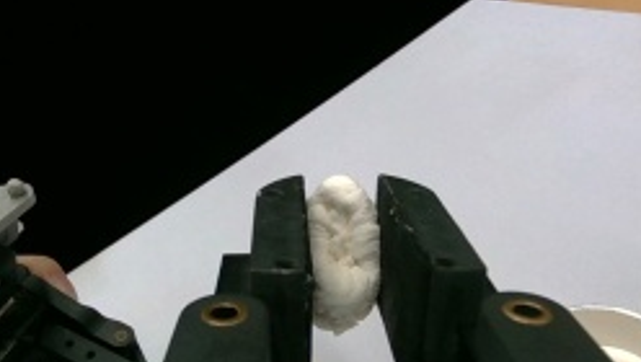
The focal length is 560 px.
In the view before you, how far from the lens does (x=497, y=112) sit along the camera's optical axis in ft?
1.317

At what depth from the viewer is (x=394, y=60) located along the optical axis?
54.4 cm

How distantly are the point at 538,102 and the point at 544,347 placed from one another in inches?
14.00

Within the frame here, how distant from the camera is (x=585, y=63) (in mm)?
402

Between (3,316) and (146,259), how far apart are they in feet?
0.905

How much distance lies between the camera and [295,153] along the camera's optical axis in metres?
0.483

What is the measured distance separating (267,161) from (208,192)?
0.060 meters

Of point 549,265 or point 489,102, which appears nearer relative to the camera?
point 549,265

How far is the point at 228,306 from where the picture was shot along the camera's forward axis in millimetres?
71

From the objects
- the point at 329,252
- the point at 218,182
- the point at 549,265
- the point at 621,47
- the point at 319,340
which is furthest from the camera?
the point at 218,182

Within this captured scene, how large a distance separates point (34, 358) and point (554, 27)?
0.438 m

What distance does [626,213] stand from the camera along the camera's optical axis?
286mm

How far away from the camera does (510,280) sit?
283 mm

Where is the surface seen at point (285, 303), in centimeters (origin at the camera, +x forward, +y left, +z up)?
(7.6, 0.5, -1.7)

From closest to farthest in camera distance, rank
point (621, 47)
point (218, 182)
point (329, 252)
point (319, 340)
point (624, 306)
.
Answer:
point (329, 252), point (624, 306), point (319, 340), point (621, 47), point (218, 182)

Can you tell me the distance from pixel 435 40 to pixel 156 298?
346 mm

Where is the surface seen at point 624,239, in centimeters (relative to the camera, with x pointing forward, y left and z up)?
(27.4, -14.4, -2.8)

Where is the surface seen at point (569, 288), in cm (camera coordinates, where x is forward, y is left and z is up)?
(26.5, -11.5, -5.0)

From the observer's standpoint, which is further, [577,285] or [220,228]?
[220,228]

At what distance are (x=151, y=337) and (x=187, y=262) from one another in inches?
2.75

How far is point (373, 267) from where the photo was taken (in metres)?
0.096

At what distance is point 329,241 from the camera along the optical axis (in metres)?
0.097

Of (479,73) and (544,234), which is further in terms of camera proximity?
(479,73)
